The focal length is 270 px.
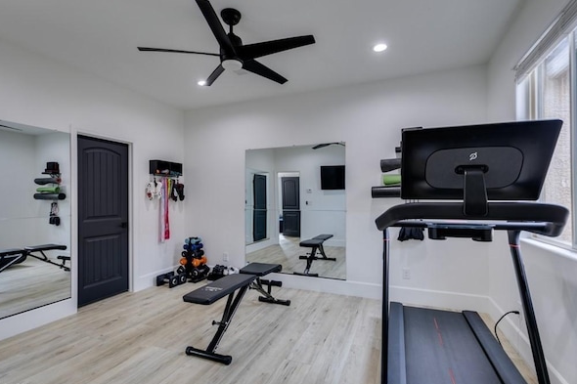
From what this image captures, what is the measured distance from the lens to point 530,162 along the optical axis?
1093mm

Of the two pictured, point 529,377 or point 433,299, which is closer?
point 529,377

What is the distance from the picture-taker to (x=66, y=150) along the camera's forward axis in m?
3.13

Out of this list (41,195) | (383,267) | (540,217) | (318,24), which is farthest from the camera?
(41,195)

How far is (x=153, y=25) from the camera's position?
8.05 ft

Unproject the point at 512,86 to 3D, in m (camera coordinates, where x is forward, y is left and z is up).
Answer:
(2.48, -2.02, 0.95)

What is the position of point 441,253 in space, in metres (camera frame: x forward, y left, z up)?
(3.30, -1.84, -0.74)

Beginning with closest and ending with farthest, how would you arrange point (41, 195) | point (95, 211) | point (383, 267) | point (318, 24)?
1. point (383, 267)
2. point (318, 24)
3. point (41, 195)
4. point (95, 211)

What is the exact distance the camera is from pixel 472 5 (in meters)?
2.24

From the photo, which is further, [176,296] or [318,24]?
[176,296]

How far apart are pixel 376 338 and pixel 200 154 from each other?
3727 mm

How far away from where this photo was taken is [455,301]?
322 cm

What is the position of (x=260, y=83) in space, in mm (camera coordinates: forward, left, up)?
(3679, 377, 1464)

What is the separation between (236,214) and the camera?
14.5 ft

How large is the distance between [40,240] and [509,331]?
4.79 metres

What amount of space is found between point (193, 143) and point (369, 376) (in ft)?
13.7

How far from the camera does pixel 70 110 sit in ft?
10.5

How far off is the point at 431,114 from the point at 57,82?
174 inches

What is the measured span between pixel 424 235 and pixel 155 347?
10.5ft

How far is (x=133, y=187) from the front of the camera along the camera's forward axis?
391 centimetres

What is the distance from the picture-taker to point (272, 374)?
6.79ft

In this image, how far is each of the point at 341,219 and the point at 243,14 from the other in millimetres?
2643
